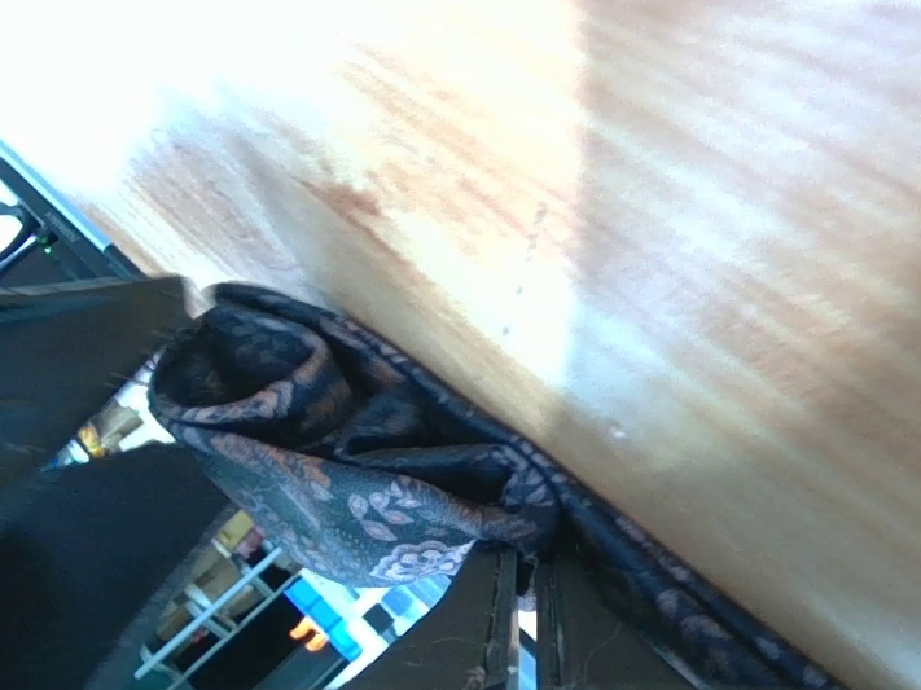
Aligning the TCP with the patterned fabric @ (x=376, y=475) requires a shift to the left.
